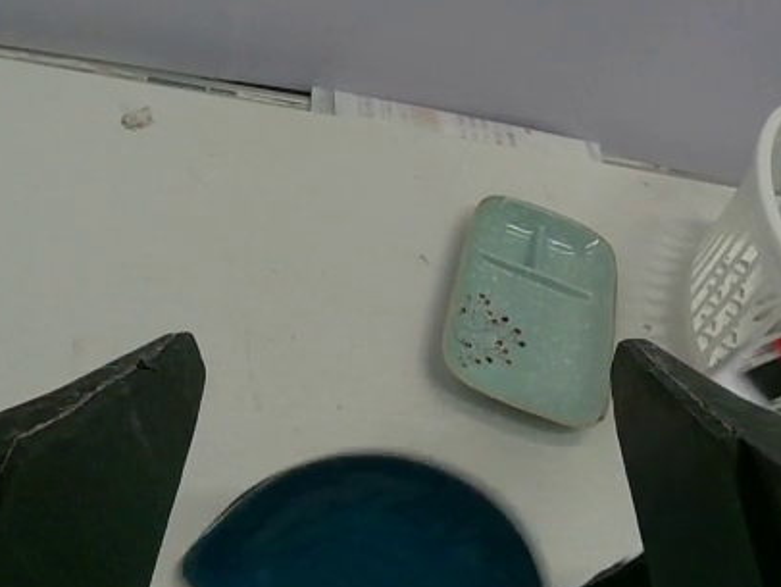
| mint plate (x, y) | 531,310 |
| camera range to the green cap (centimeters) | not visible |
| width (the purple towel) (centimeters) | no purple towel in view |
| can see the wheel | false |
